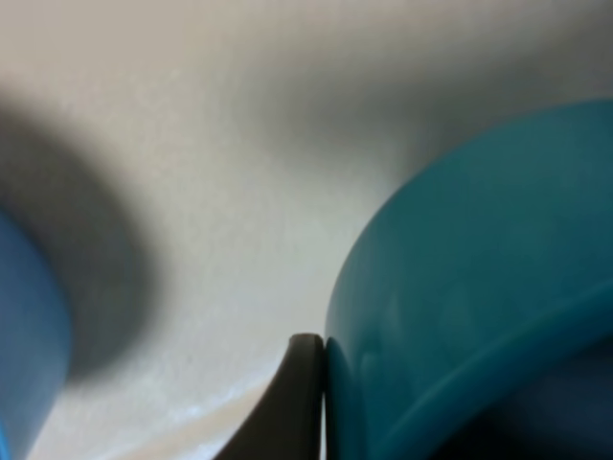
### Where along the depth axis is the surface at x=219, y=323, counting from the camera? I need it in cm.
18.6

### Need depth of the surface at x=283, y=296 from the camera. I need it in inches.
7.1

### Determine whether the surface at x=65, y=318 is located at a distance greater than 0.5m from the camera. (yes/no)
No

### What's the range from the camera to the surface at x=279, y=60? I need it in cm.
15.3

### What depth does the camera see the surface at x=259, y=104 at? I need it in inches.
6.2

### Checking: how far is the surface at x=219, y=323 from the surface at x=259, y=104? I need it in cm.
7.1

